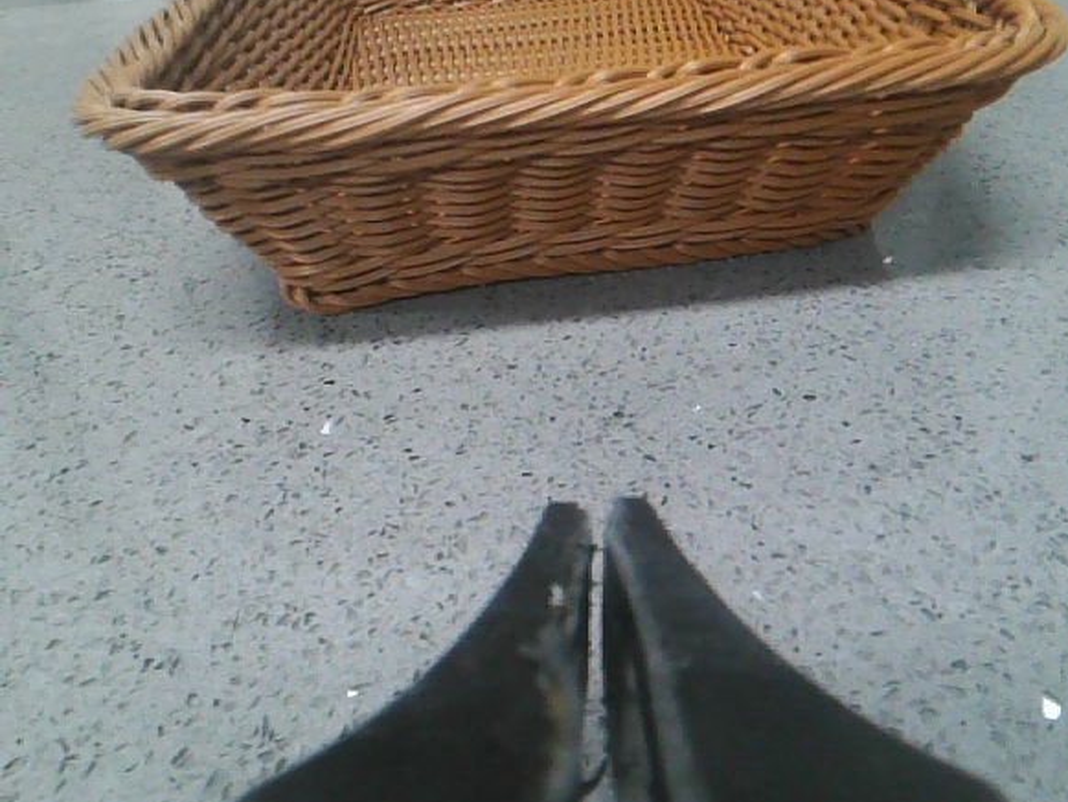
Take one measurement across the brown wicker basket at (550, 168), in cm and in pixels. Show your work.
Real span: about 21.3 cm
Edges: (81, 130), (960, 130)
Span in the image = 960 - 81 = 879 px
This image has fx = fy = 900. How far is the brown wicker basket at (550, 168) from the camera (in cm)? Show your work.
Depth = focal length * real span / span in the image = 900 * 21.3 / 879 = 21.8 cm
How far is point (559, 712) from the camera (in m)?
0.066
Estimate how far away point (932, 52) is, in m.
0.206
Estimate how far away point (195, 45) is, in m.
0.267
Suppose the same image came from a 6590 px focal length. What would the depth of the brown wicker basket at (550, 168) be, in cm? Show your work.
Depth = focal length * real span / span in the image = 6590 * 21.3 / 879 = 159.7 cm
